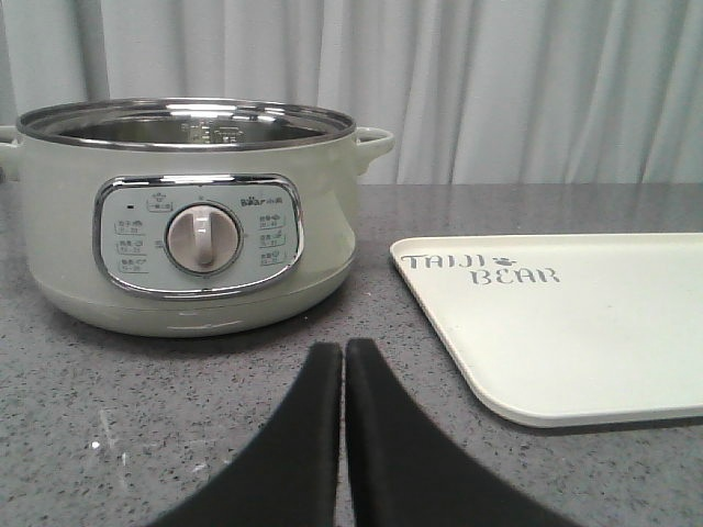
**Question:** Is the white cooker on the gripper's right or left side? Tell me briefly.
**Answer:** From what I can see, left.

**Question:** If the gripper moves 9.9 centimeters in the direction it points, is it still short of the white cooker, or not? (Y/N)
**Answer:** Y

